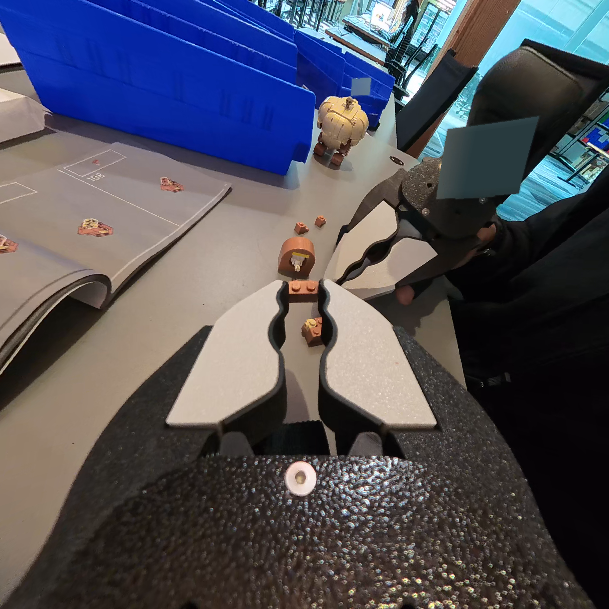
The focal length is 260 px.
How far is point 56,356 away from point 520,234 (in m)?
0.433

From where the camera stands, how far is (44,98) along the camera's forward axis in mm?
261

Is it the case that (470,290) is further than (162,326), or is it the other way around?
(470,290)

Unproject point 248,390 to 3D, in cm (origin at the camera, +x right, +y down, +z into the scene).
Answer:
(-1.6, 2.4, 7.1)

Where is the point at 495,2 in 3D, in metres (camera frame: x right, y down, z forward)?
(0.819, -1.295, 1.095)

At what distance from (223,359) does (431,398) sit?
61mm

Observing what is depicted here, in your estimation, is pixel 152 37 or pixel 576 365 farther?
pixel 152 37

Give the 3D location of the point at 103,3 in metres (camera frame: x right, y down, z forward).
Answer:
(-0.263, -0.394, 0.334)

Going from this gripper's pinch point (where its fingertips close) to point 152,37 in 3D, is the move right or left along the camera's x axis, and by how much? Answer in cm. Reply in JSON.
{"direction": "left", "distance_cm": 13.5}

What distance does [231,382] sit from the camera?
0.238ft

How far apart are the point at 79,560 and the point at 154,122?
1.219ft

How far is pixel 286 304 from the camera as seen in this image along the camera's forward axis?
122mm

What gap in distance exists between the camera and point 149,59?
0.240m

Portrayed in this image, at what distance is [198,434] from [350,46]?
4.148m

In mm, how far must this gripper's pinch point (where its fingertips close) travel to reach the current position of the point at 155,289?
123

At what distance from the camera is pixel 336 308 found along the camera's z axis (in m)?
0.104

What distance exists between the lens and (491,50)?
3305 mm

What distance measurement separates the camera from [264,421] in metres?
0.071

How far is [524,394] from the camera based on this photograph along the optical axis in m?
0.214

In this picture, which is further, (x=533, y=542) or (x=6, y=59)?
(x=6, y=59)

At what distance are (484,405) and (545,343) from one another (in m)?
0.075

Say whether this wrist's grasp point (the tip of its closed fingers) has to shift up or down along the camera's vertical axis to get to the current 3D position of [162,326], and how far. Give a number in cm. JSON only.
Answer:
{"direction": "down", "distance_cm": 2.6}

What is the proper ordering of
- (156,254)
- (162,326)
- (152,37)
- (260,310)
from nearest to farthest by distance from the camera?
1. (260,310)
2. (162,326)
3. (156,254)
4. (152,37)

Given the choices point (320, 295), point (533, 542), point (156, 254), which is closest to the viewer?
point (533, 542)

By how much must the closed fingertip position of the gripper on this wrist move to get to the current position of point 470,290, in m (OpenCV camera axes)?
(0.212, -0.007, 0.183)

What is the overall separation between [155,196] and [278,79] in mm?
170

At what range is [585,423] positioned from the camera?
0.175 m
